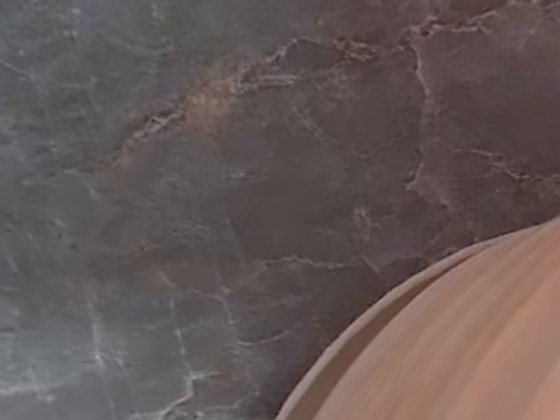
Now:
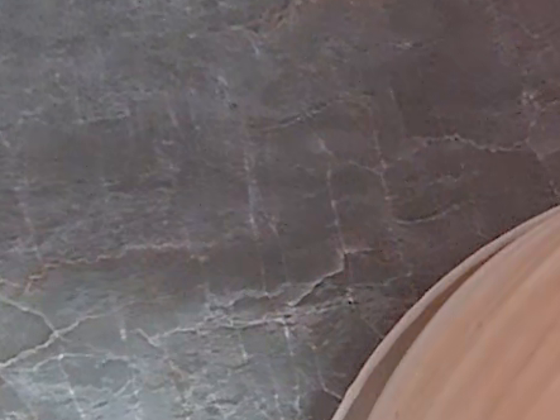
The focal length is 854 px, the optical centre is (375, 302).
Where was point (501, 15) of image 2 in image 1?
[328, 139]
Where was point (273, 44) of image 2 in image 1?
[108, 185]
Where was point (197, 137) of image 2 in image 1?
[37, 280]
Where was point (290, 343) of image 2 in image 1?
out of view
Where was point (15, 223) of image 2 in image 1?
out of view
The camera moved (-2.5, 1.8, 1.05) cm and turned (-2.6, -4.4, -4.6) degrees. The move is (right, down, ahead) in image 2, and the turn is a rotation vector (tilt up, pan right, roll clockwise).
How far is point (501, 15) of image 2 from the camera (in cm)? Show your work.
In image 1: (328, 139)
Lens distortion: small, but non-square pixels can throw off triangulation
Estimated depth: about 23.0 cm
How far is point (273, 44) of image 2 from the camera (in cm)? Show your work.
In image 1: (108, 185)
Lens distortion: small, but non-square pixels can throw off triangulation
Estimated depth: about 22.4 cm
